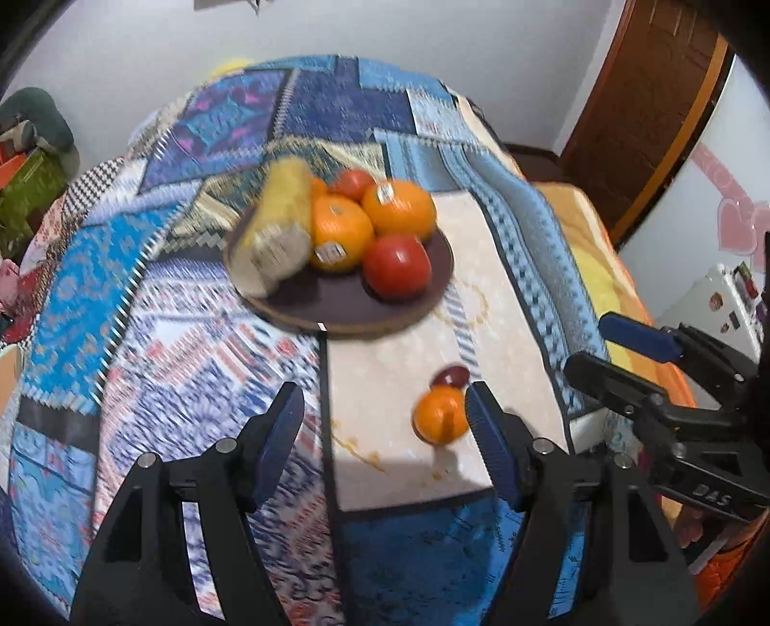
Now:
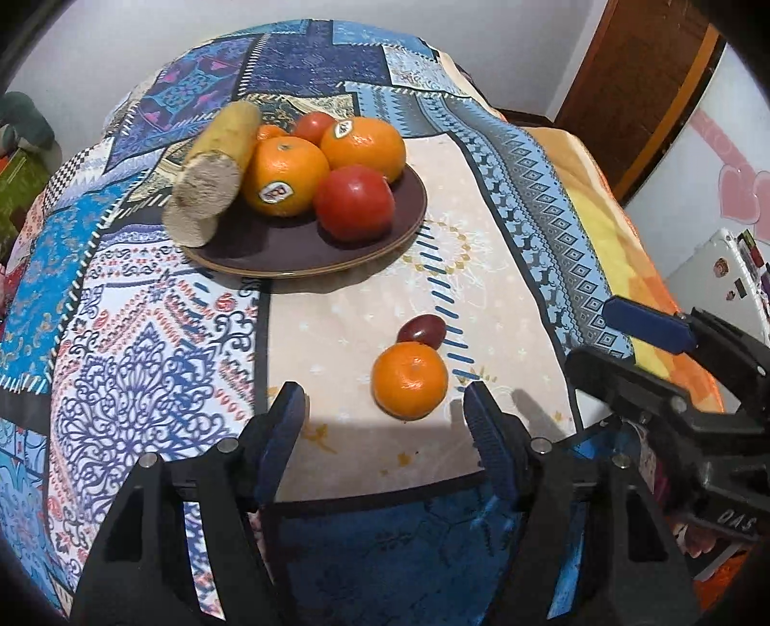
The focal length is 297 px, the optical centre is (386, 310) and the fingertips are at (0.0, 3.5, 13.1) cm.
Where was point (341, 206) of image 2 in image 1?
[388, 271]
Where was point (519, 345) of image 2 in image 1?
[526, 388]
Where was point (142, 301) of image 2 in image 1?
[200, 338]
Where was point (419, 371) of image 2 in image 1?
[451, 409]
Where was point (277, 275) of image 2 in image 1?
[335, 327]
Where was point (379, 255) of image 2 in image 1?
[417, 312]
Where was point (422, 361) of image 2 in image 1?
[450, 399]
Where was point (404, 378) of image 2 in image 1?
[440, 415]
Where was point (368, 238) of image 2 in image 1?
[408, 297]
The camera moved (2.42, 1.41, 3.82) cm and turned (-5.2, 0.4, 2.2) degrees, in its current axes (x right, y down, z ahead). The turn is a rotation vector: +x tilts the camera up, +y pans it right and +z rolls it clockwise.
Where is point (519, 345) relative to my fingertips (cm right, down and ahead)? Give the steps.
In image 1: (526, 388)
Lens distortion: too large to triangulate
Depth by eye ≈ 16.4 cm
Right of the camera ≈ 8.0 cm
Down from the camera ≈ 2.1 cm
Offset = (right, down, depth) - fingertips = (8.0, 2.1, 16.4) - (0.0, 3.5, 13.1) = (8.0, -1.4, 3.3) cm
Between the fingers? no
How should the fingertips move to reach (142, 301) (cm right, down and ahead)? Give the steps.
In image 1: (200, 338)
Lens distortion: too large to triangulate
Depth by eye ≈ 14.4 cm
Right of the camera ≈ -15.9 cm
Down from the camera ≈ -0.6 cm
Offset = (right, down, depth) - fingertips = (-15.9, -0.6, 14.4) - (0.0, 3.5, 13.1) = (-15.9, -4.1, 1.3) cm
Between the fingers? no
